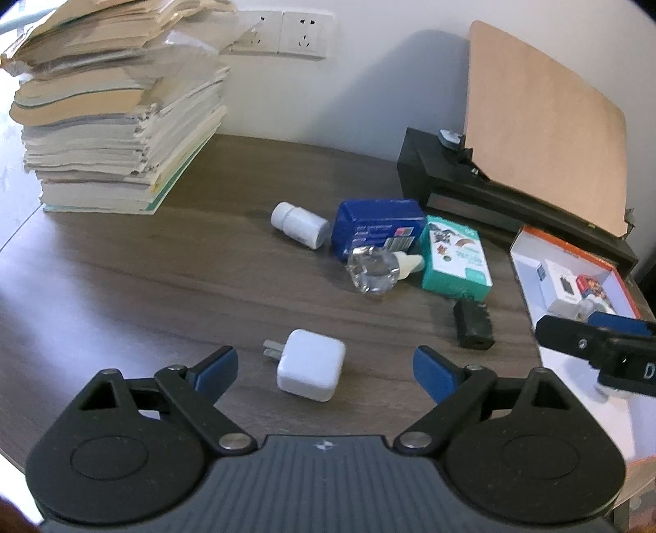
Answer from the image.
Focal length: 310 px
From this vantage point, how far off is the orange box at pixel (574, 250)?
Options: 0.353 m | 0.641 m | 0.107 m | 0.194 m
0.353 m
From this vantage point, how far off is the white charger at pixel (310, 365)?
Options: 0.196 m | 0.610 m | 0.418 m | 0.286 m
0.196 m
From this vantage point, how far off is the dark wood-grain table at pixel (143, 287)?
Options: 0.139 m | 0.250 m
0.250 m
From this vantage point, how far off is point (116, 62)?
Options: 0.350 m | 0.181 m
0.181 m
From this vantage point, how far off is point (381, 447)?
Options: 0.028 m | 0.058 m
0.058 m
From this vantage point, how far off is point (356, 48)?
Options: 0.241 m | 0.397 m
0.397 m
